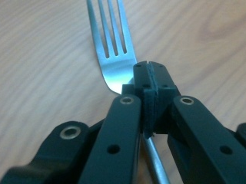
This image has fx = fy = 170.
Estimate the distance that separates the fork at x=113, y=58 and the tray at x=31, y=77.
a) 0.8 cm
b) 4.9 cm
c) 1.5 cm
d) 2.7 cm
b)

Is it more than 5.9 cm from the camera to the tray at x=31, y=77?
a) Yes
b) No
a)

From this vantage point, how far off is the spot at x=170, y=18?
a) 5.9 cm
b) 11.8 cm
b)

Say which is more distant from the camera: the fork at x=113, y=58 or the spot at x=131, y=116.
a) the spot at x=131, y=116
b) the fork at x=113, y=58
b)

